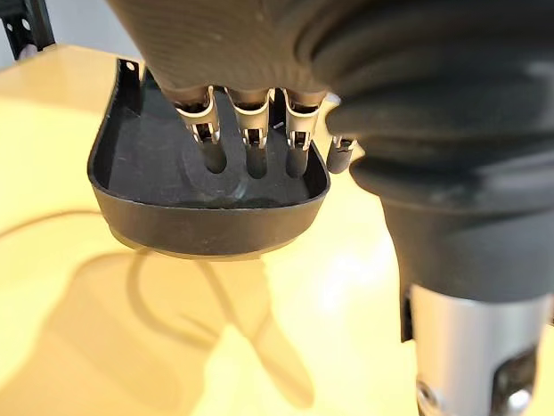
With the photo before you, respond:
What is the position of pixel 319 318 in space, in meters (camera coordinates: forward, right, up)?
(0.165, 0.027, -0.070)

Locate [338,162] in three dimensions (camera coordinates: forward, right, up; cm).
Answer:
(15.5, 3.5, 2.6)

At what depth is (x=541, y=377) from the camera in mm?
160

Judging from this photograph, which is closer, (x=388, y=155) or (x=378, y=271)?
(x=388, y=155)

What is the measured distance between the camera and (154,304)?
15.3 centimetres

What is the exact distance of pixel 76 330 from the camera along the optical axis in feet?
0.440

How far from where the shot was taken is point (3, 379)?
112mm

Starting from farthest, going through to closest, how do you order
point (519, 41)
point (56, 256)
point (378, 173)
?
point (56, 256)
point (378, 173)
point (519, 41)

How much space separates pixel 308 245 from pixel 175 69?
0.160 meters

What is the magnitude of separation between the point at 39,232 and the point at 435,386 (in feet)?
0.737

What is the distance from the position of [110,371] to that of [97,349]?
1.4 centimetres

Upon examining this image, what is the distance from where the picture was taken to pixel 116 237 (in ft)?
0.608

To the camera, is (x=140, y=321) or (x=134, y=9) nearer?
(x=134, y=9)

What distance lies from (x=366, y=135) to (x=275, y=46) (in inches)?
1.34

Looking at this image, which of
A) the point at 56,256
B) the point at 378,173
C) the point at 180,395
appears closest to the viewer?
the point at 378,173

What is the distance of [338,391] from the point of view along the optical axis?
13.4 centimetres

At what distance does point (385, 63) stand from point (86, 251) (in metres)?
0.193

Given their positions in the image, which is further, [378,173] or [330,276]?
[330,276]

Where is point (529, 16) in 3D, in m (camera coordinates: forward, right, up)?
(0.037, 0.035, 0.027)

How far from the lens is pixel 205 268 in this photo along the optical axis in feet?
0.589

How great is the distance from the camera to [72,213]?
19.5 centimetres

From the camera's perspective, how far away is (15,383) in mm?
112

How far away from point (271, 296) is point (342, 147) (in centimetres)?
10.1
